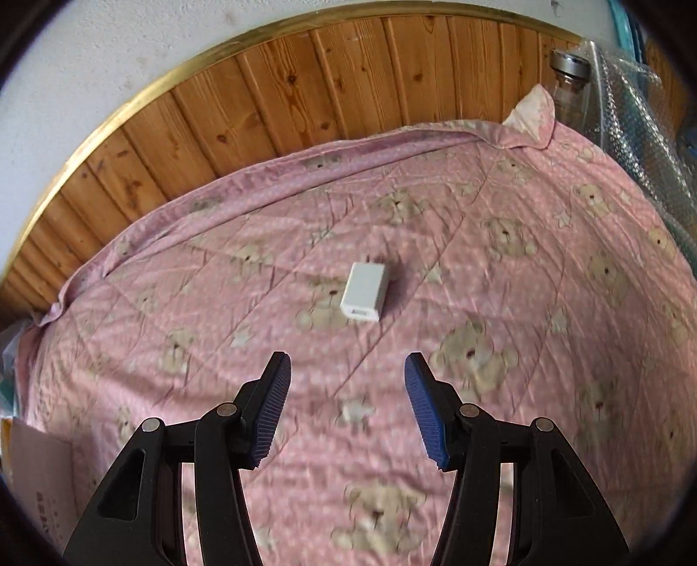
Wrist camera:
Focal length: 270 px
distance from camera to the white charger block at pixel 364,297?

0.206 m.

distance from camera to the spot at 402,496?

0.130 m.

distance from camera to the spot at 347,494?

0.138 m.

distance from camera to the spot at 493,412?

0.146 m.

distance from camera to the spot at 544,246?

0.204 m.

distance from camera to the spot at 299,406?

0.182 m.

